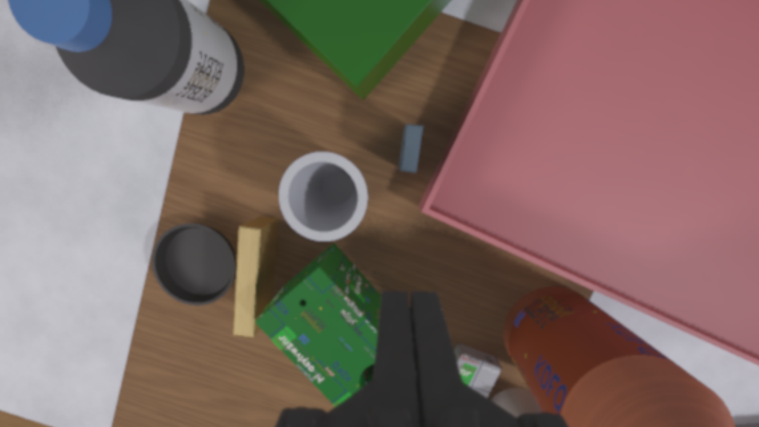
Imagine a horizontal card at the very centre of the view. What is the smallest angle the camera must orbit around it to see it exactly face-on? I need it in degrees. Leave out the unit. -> 8
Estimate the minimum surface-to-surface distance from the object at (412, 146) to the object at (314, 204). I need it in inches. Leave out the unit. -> 0.8
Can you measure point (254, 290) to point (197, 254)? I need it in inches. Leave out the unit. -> 2.6
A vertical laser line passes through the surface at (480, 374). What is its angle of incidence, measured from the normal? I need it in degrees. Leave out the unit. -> 0
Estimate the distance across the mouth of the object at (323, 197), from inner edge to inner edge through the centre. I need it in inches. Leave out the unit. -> 1.4
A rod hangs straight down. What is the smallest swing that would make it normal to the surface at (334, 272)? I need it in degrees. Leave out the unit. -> 89
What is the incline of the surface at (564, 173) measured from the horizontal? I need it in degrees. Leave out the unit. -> 0
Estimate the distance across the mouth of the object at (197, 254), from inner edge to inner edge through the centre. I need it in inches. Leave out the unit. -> 2.1
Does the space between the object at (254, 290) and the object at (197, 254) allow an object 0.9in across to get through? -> no
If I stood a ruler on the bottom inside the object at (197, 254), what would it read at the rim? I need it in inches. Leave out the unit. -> 0.4
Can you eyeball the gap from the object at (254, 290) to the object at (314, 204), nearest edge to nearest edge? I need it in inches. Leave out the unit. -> 1.0
